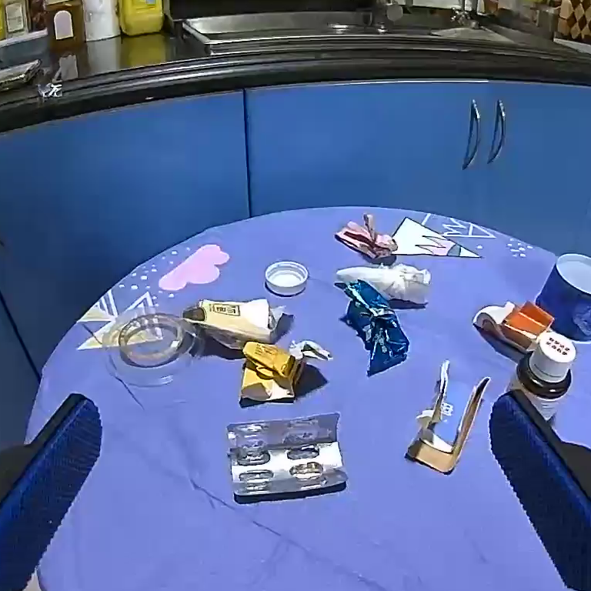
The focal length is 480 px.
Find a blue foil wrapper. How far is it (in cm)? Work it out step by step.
Pixel: (371, 315)
Endpoints: (355, 281), (392, 365)
Size in pixels = √((392 − 355)² + (365 − 281)²) = 92 px
Physical size ≈ 7.9 cm
Distance from the camera = focal length × physical size / size in pixels = 480 × 7.9 / 92 = 41.2 cm
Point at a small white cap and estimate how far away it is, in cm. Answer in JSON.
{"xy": [555, 354], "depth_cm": 29.0}
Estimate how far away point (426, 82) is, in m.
0.607
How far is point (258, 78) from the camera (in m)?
0.540
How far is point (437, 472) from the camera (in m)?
0.295
